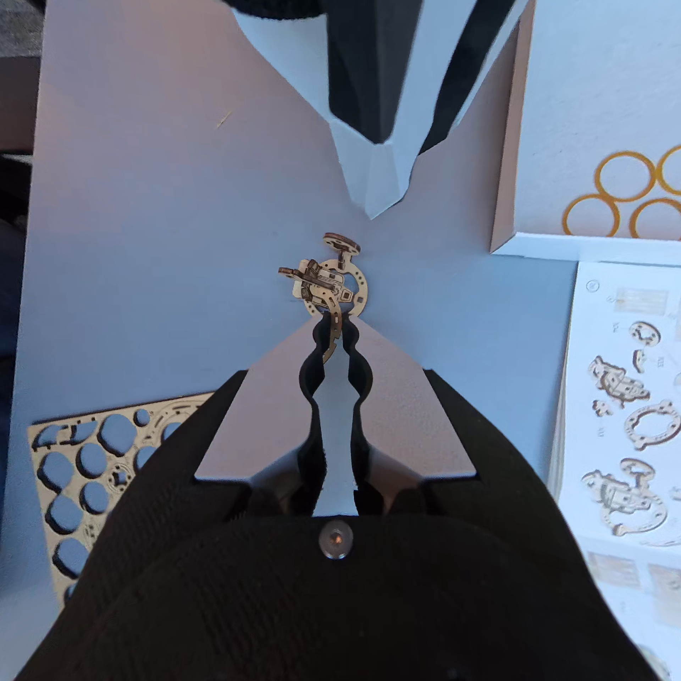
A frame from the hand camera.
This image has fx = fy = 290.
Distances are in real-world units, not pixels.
Question: Calculate the distance from the spot at (194, 158) to the spot at (113, 239).
Answer: It comes to 3.2 inches.

Question: Calculate the distance from the spot at (582, 450) to the spot at (232, 545).
Answer: It comes to 7.2 inches.

Question: Calculate the distance from the spot at (437, 425) to the spot at (363, 311).
Answer: It comes to 4.4 inches.

Question: So how far away from us is the spot at (15, 399) in this picture?
Answer: Looks like 8.6 inches.

Question: i need the depth for the spot at (232, 545)
Answer: It's roughly 1.9 inches from the lens.

Question: From the camera's point of view, is the spot at (437, 425) more than 2 inches away?
Answer: Yes

Question: how about the spot at (113, 239), is it farther than 5.8 inches from the camera
Answer: Yes

Question: If you measured from the camera, how much farther would the spot at (194, 158) be than the spot at (582, 450)?
Answer: About 1.6 inches.

